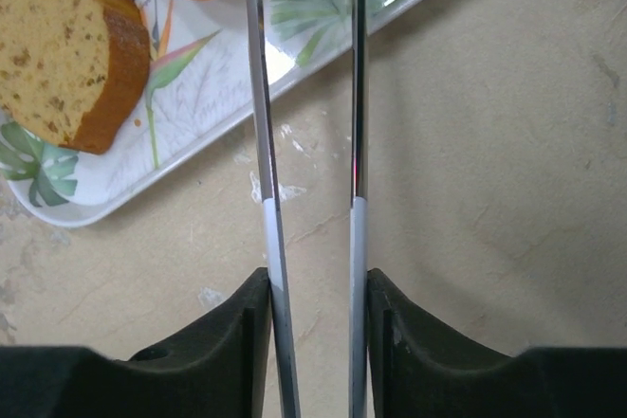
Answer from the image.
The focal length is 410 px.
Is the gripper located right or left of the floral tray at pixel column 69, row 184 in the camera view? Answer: Right.
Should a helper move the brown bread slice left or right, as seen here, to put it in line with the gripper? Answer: Right.
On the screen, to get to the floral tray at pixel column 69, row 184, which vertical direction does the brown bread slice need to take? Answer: Down.
